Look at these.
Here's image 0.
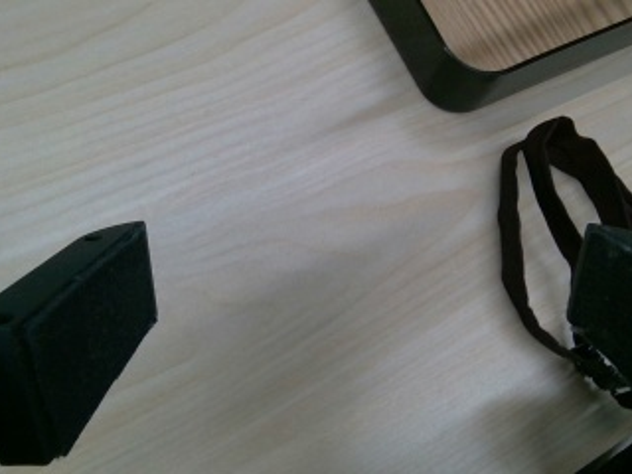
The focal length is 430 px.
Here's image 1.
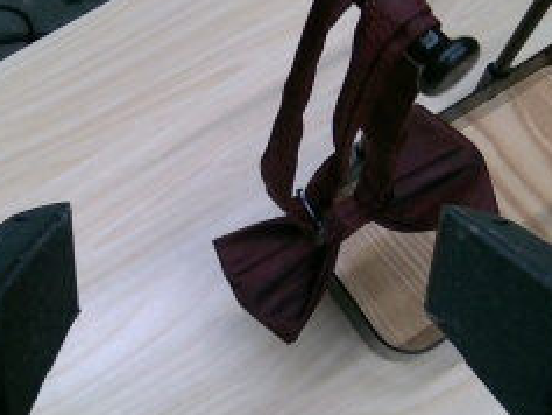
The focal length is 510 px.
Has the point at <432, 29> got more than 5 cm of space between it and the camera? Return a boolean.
true
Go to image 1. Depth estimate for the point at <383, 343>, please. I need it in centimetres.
The depth is 24.1 cm.
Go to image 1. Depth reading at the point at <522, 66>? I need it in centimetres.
It's about 30.3 cm away.
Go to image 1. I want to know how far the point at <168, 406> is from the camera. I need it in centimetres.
Close to 25.5 cm.
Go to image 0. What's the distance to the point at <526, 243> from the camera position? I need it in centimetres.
Maybe 17.6 cm.
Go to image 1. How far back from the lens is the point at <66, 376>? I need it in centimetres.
26.2 cm from the camera.
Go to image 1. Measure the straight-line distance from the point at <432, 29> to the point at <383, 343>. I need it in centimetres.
It comes to 16.6 cm.
